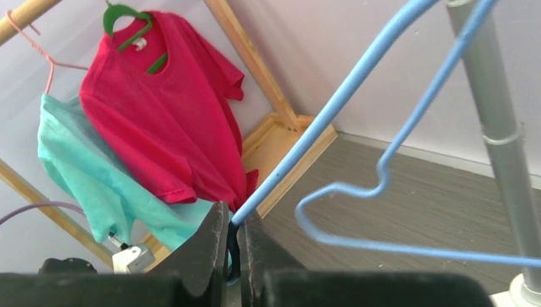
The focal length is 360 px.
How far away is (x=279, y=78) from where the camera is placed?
914 millimetres

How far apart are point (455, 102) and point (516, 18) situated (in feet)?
0.534

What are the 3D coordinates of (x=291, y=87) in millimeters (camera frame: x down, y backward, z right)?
(-160, -904, 48)

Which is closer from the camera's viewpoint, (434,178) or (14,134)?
(434,178)

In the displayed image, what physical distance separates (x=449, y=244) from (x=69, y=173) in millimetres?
529

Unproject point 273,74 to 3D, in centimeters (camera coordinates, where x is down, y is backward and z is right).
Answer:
(-19.6, -91.9, 0.5)

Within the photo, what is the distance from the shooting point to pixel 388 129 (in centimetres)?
73.7

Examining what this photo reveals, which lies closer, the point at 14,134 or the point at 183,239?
the point at 183,239

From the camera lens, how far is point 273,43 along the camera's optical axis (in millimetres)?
818

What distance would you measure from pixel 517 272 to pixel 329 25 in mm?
457

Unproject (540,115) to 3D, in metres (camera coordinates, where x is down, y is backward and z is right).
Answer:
(-0.047, -0.480, 0.336)

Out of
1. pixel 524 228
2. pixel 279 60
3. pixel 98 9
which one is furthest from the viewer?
pixel 279 60

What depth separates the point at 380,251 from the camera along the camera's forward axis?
571mm

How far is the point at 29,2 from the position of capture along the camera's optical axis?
56.5 cm

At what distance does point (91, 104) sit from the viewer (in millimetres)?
527

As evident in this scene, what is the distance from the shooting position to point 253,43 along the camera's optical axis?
0.884m

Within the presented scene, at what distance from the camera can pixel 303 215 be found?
69.0cm

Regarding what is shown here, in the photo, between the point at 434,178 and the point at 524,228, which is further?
the point at 434,178

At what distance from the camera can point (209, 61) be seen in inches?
33.44

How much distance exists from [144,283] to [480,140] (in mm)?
643

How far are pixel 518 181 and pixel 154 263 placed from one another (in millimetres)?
506

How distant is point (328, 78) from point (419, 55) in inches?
9.13

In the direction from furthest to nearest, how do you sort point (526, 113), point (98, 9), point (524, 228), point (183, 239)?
point (98, 9)
point (183, 239)
point (526, 113)
point (524, 228)
